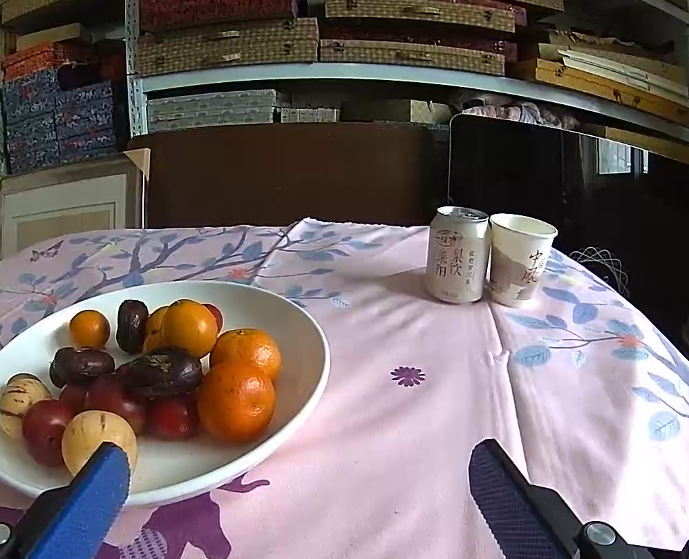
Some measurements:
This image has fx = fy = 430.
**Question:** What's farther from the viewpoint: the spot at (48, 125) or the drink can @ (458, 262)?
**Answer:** the spot at (48, 125)

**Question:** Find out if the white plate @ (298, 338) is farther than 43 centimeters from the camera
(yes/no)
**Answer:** no

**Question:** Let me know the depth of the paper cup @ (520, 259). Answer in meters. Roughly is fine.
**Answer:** 0.40 meters

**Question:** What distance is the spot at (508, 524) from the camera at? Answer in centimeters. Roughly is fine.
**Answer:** 8 centimeters

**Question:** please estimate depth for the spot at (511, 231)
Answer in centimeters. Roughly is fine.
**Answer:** 39 centimeters

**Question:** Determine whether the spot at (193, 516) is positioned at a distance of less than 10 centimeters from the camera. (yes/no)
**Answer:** no

